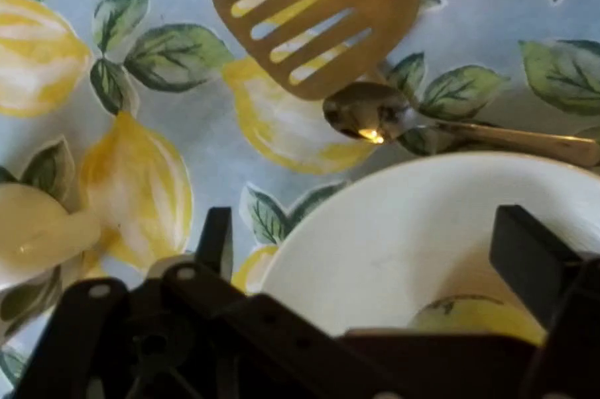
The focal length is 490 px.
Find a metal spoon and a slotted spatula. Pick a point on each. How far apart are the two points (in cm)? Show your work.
Metal spoon: pixel (376, 110), depth ≈ 22.1 cm
Slotted spatula: pixel (323, 9), depth ≈ 21.6 cm
Offset in the image plane ≈ 5.1 cm
Depth offset = 22.1 - 21.6 = 0.5 cm
Distance = √(offset in the image plane² + depth offset²) = √(5.1² + 0.5²) = 5.1 cm
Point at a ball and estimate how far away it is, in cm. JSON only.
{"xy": [480, 313], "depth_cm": 20.4}
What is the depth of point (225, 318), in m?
0.092
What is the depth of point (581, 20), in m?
0.218
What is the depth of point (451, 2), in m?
0.225
